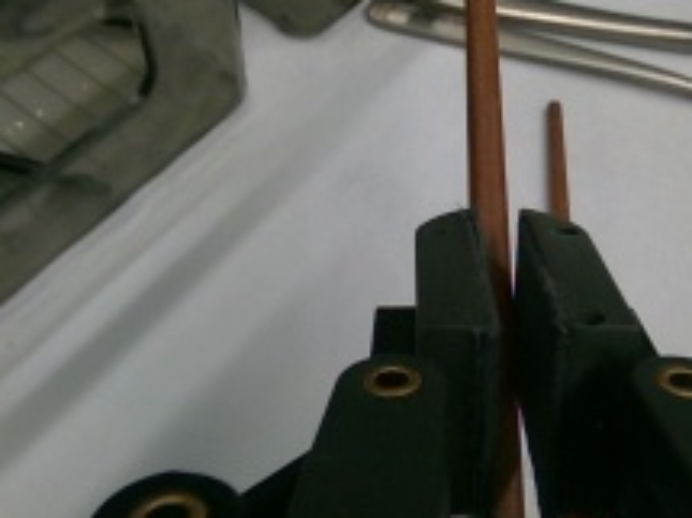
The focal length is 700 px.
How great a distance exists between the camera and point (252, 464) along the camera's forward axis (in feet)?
0.557

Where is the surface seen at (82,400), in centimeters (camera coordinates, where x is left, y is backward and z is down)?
(6.2, -17.6, 3.3)

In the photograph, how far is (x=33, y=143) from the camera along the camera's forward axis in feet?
0.675

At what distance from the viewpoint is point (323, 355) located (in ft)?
0.599

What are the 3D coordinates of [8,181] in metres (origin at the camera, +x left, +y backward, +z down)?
(0.090, -0.200, -0.021)

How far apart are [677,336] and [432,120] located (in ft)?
0.320

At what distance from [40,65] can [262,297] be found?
101mm

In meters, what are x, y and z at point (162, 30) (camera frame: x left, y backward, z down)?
(0.042, -0.167, -0.053)

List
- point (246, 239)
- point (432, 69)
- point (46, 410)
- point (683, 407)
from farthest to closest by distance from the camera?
point (432, 69) > point (246, 239) > point (46, 410) > point (683, 407)

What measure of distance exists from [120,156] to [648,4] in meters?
0.195

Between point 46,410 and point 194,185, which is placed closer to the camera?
point 46,410

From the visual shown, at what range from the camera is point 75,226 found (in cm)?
18.8

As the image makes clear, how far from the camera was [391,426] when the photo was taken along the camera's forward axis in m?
0.064

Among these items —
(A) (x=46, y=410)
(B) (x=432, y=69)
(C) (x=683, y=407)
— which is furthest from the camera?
(B) (x=432, y=69)

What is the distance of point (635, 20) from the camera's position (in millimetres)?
234

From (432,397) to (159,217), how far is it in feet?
0.483

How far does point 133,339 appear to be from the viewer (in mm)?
183

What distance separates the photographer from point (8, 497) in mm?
166

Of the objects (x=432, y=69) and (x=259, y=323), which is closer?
(x=259, y=323)

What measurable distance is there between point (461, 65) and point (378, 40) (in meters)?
0.030

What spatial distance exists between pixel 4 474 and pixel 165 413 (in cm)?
3.5

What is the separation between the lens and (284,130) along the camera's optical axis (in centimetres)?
21.5

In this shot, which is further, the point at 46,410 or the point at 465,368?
the point at 46,410
